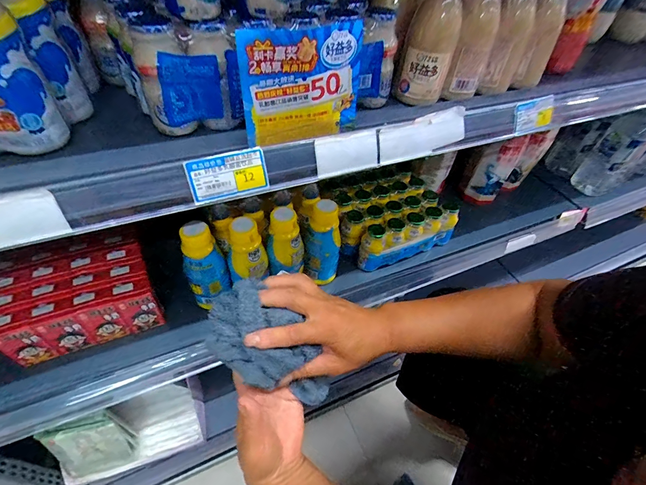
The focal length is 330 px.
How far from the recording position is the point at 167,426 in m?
0.70

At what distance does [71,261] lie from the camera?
50.8 centimetres

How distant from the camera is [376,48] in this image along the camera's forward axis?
33.6 centimetres

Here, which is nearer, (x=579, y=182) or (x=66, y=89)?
(x=66, y=89)

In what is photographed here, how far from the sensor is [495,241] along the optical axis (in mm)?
728

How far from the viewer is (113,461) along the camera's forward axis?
63.1cm

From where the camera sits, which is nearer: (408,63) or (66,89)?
(66,89)

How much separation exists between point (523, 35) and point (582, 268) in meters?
1.06

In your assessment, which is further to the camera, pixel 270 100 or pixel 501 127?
pixel 501 127

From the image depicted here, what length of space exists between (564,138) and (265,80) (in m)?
0.85

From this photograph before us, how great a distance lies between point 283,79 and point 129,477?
79.8 centimetres

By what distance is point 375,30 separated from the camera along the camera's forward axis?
326 millimetres

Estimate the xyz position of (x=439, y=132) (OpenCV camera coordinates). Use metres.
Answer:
(0.139, -0.131, 0.392)

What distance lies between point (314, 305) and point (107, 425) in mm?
474

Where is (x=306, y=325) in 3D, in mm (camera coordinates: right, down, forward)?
(-17, 84, 335)

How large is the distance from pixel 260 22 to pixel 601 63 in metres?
0.73

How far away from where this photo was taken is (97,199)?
0.28m

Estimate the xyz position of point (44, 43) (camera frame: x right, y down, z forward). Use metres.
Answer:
(-0.236, -0.169, 0.280)

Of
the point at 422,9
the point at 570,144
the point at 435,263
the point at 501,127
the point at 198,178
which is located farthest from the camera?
the point at 570,144

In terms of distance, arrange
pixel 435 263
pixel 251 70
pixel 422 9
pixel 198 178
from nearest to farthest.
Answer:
pixel 251 70 → pixel 198 178 → pixel 422 9 → pixel 435 263

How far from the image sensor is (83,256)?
518 mm

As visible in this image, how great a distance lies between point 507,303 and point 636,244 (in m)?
1.17

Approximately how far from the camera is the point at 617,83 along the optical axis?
0.48 m
